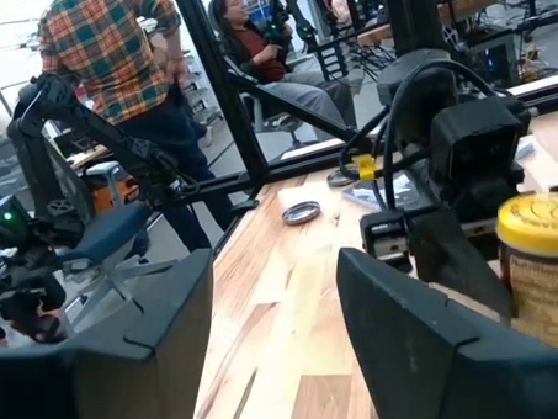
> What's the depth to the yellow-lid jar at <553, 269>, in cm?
21.6
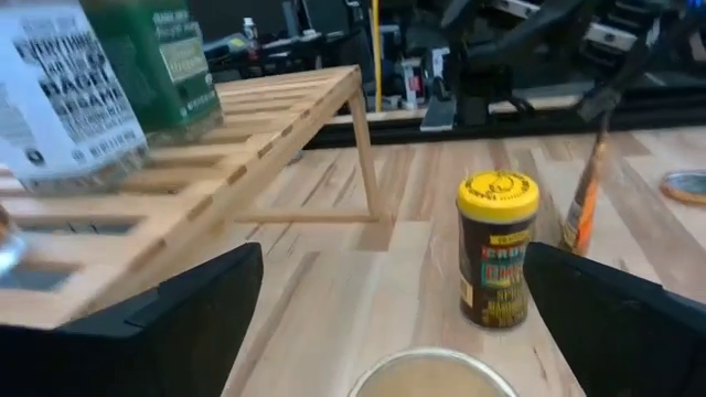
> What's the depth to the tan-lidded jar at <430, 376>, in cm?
13.1
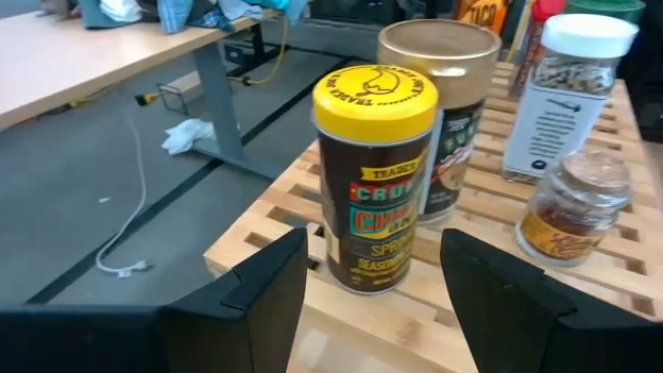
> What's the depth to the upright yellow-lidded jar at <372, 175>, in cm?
13.9
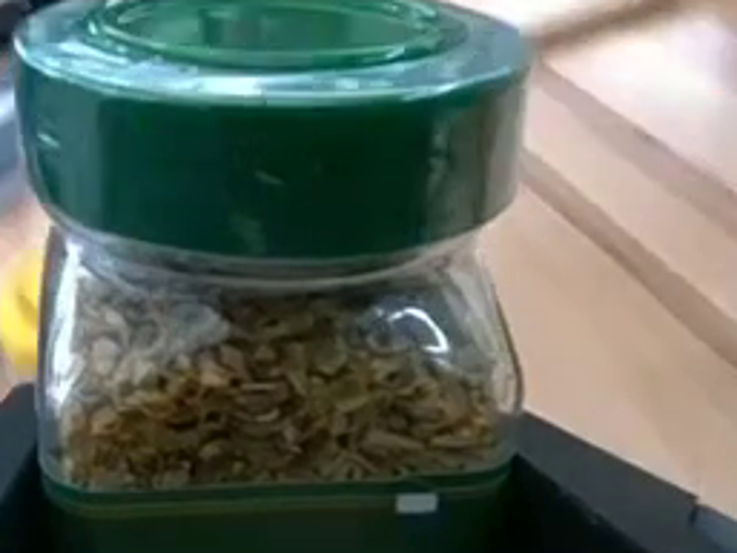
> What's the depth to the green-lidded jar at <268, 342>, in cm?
7.1
